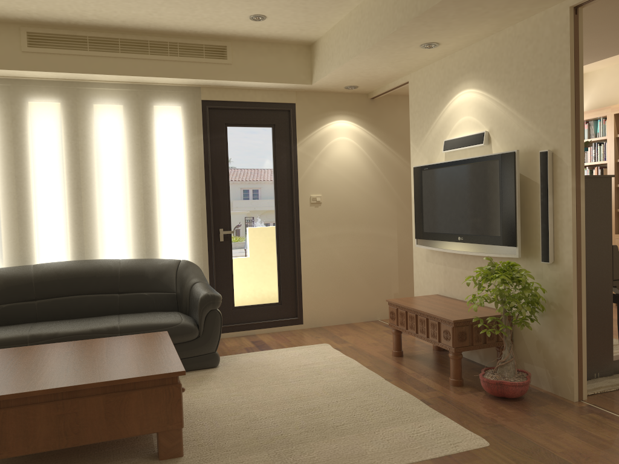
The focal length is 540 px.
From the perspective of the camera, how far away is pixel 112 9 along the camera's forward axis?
4373 millimetres

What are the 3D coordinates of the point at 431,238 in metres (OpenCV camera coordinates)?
(1.09, 0.06, 4.80)

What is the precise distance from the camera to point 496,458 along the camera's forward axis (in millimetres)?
2779

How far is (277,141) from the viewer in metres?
5.77

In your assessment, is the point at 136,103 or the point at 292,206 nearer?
the point at 136,103

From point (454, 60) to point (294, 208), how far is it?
7.36 ft

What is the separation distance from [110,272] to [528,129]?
12.0 feet

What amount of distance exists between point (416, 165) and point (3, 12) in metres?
3.79

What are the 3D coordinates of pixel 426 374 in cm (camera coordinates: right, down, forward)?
(91, 111, 418)

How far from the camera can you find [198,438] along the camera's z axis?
10.3 ft

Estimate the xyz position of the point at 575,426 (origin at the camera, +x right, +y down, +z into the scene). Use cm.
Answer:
(155, 114, 314)

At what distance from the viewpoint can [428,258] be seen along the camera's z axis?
5.07 meters

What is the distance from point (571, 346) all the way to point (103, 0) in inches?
167

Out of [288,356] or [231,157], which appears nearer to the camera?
[288,356]

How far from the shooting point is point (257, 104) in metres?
5.66

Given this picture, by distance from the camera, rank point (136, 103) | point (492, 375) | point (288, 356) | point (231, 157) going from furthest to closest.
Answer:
point (231, 157)
point (136, 103)
point (288, 356)
point (492, 375)

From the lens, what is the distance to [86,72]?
4.80m

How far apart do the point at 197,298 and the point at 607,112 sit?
540cm

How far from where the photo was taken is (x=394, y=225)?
6.26 meters

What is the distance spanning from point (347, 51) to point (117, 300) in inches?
118

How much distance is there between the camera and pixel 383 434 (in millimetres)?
3119

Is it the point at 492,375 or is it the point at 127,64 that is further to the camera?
the point at 127,64

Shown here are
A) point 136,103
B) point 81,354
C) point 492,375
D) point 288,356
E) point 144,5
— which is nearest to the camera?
point 81,354
